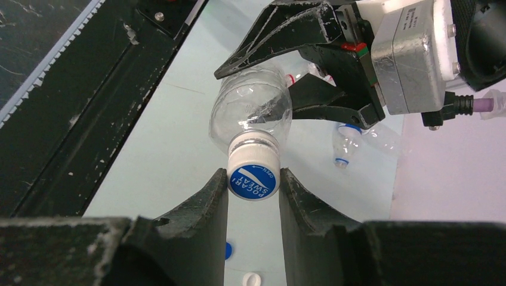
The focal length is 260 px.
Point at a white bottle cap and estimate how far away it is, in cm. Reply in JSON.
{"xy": [253, 169], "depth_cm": 13.3}
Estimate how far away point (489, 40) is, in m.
0.165
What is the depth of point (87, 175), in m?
0.341
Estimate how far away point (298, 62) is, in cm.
57.1
